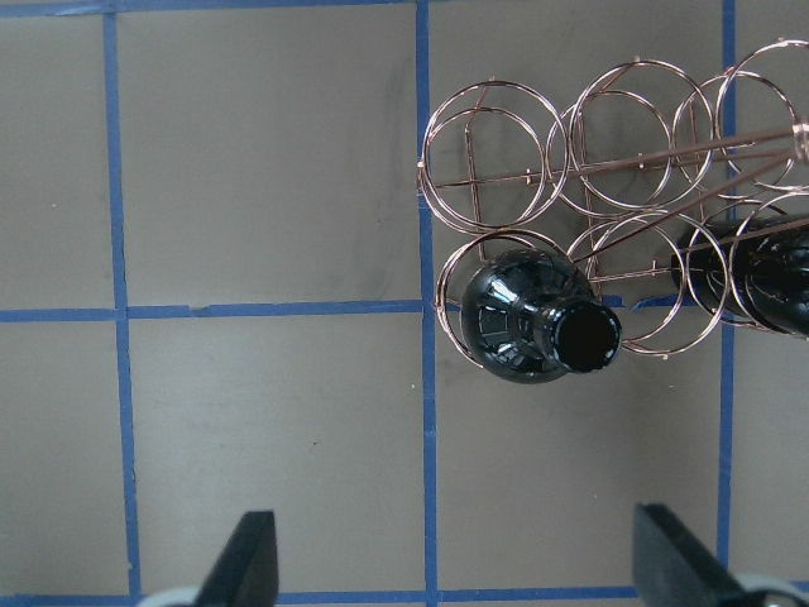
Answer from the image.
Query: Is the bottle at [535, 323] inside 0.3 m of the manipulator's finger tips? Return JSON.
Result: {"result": true}
